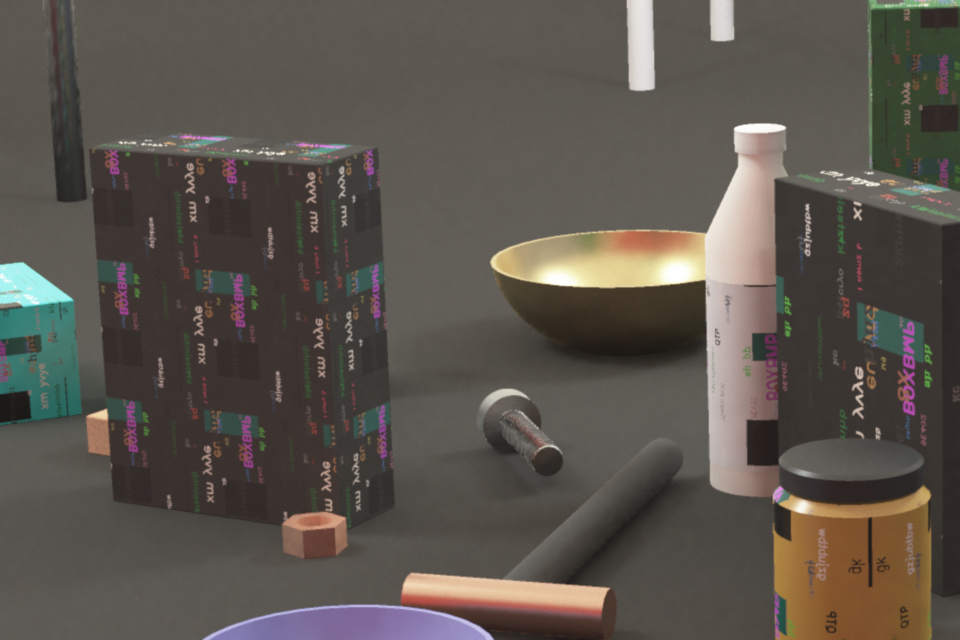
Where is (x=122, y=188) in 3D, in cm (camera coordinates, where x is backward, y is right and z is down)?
(-177.8, -21.1, -7.8)

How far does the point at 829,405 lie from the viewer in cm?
167.5

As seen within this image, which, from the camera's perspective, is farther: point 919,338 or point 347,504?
point 347,504

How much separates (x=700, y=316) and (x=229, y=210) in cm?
47.7

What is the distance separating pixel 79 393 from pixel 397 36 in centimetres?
183.4

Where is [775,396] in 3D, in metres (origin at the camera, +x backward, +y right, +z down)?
(-1.777, 0.175, 0.045)

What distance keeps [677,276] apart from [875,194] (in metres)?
0.611

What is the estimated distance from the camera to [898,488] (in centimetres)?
147.8

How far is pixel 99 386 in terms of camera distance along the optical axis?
6.935ft

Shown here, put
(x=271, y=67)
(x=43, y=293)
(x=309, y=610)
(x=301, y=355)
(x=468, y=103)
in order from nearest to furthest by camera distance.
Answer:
1. (x=309, y=610)
2. (x=301, y=355)
3. (x=43, y=293)
4. (x=468, y=103)
5. (x=271, y=67)

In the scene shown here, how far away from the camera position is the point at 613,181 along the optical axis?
2.795 m

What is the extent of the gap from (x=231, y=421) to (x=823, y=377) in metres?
0.353

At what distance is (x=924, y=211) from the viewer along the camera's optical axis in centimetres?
158.6

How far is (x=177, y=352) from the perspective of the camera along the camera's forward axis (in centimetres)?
178.3

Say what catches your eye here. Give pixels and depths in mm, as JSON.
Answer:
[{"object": "box", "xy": [244, 326], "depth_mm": 1753}, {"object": "bolt", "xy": [518, 430], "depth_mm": 1858}]

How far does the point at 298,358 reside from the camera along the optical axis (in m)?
1.738

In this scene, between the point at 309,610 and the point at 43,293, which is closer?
the point at 309,610

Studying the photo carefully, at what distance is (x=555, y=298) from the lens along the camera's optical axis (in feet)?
6.872
